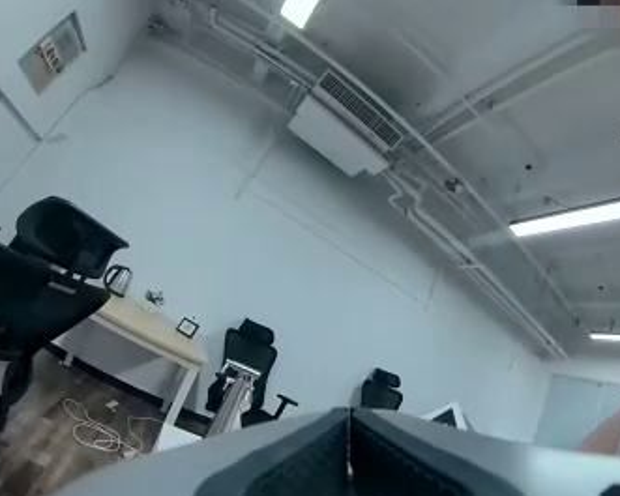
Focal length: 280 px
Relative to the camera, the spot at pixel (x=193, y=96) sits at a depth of 2.63 m.
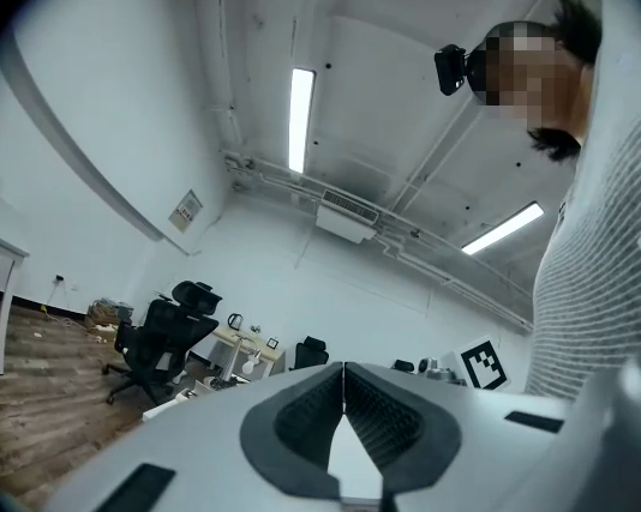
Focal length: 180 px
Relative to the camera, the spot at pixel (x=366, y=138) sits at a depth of 2.14 m.
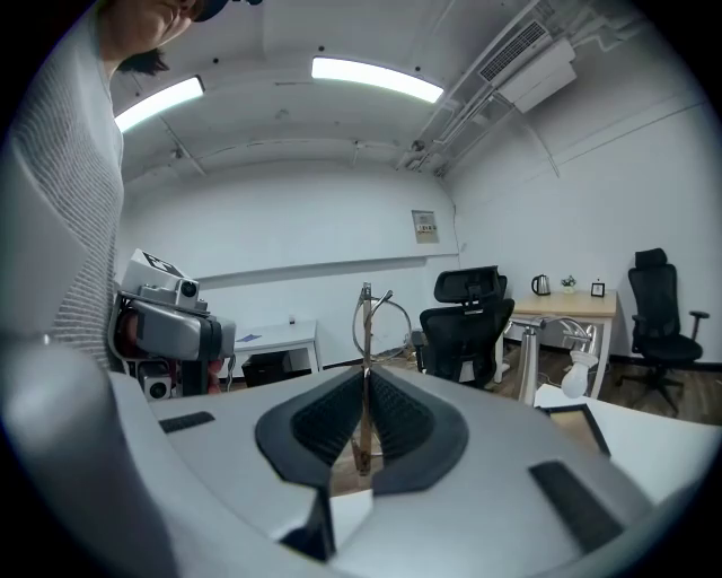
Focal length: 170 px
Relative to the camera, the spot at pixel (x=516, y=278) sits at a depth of 1.83 m.
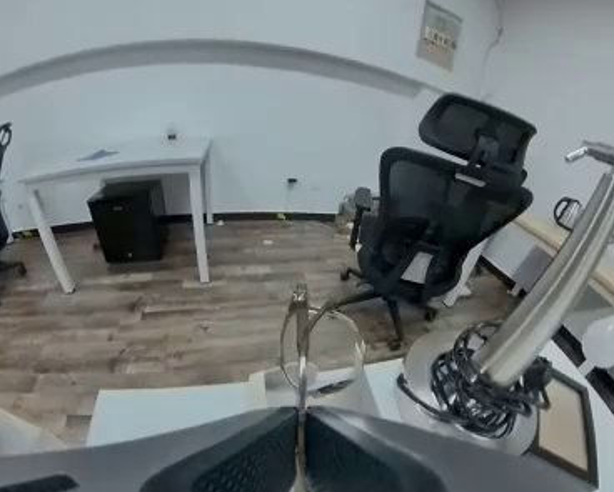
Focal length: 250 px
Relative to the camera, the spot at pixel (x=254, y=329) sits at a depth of 1.24 m.
